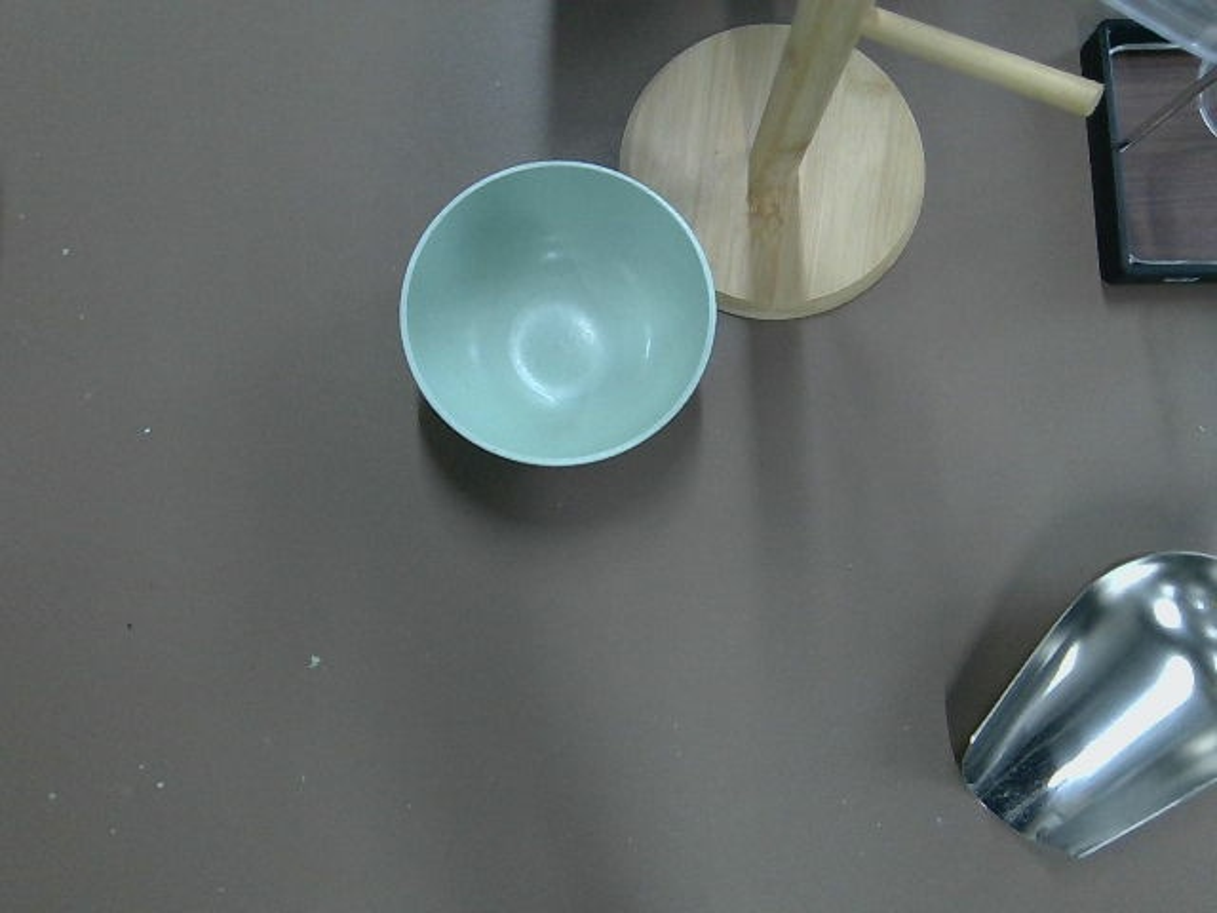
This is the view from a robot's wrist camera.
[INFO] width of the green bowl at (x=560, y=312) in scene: 134 mm
